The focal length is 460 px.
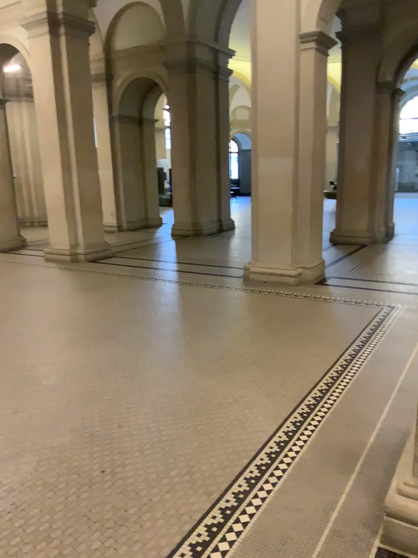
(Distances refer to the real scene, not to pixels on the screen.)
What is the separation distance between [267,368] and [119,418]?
1265mm

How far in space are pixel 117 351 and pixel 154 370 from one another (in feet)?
1.88

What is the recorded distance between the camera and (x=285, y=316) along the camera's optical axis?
4.90 metres

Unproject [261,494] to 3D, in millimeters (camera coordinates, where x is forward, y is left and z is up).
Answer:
(2213, -255, -1062)

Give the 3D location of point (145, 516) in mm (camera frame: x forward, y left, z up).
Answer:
(2084, 281, -1099)

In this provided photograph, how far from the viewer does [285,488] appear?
226 centimetres

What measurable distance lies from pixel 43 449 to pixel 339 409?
183 cm

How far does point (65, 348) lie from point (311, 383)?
7.18ft

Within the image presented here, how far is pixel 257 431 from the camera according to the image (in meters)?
2.76

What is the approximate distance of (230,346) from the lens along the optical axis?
13.5 ft

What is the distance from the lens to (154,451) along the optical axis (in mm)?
2580

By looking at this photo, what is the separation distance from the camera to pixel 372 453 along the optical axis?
2.51 m

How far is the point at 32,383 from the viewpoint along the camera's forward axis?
3465 millimetres

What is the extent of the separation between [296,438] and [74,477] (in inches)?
48.8

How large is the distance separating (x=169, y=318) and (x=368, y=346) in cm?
203

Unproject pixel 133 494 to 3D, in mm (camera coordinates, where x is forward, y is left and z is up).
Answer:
(2227, 363, -1069)

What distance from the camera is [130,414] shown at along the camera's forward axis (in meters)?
2.99

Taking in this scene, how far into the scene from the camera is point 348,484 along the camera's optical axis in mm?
2271
